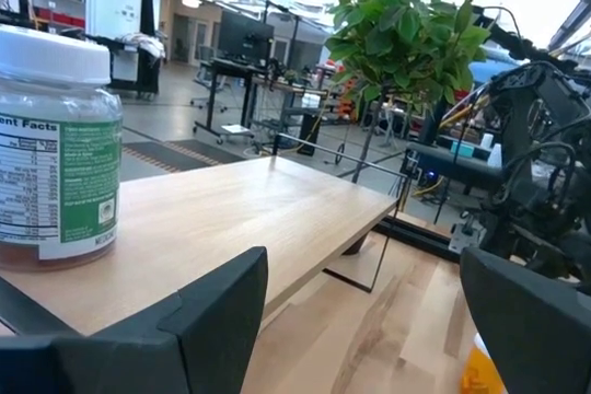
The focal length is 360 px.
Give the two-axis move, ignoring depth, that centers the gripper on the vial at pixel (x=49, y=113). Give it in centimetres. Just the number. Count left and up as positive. 13.9, 3.8
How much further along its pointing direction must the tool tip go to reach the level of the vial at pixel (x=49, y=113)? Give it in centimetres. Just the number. 6.5
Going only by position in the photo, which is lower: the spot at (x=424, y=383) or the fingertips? the spot at (x=424, y=383)
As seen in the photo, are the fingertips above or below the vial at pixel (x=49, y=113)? below
